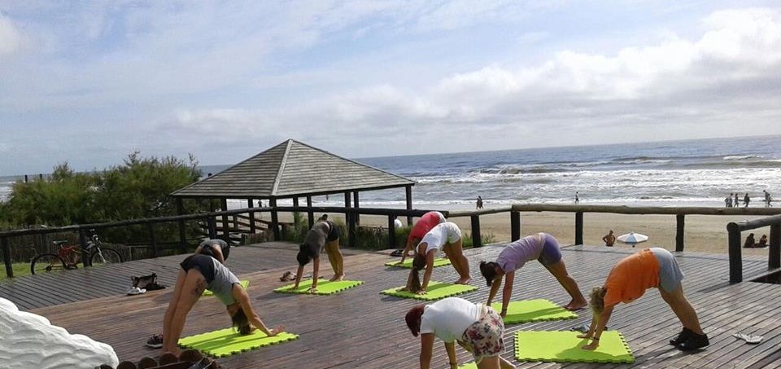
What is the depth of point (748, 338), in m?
5.82
